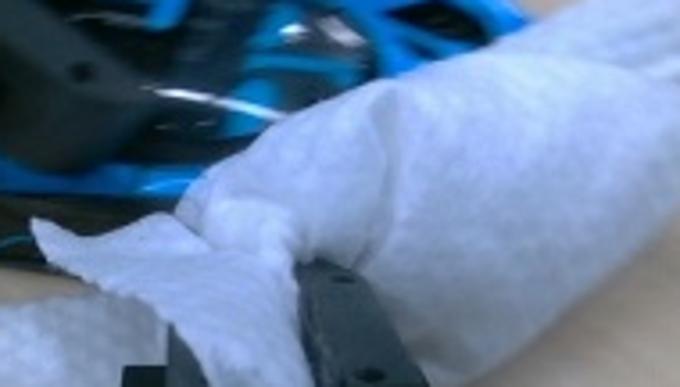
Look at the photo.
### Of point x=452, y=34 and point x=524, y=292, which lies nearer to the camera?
point x=524, y=292

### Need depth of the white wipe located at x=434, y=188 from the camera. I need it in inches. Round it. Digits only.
4

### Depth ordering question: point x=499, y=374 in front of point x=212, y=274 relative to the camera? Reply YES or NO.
NO.

